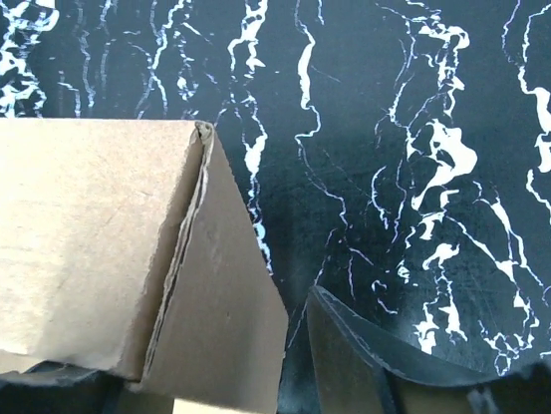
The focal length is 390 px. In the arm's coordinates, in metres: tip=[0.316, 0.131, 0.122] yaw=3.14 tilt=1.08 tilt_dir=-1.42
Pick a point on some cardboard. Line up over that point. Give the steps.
Cardboard: at (92, 243)
Where the gripper would land: (245, 294)
Gap right in the image ≈ -0.013 m
Gap up in the image ≈ 0.007 m
Image right, in the arm's axes = (cos(yaw), sin(yaw)) = (cos(3.14), sin(3.14)) = (-1.000, 0.002)
Image up, in the arm's axes = (-sin(yaw), cos(yaw)) = (-0.002, -1.000)
Move = gap right * image right + gap up * image up = -0.013 * (-1.000, 0.002) + 0.007 * (-0.002, -1.000) = (0.013, -0.007) m
Goal = tip + move = (0.316, 0.131) + (0.013, -0.007) = (0.329, 0.124) m
Distance to move = sqrt(0.013^2 + (-0.007)^2) = 0.015 m
Lined up before moving (within 0.02 m)? 0.015 < 0.02, so yes
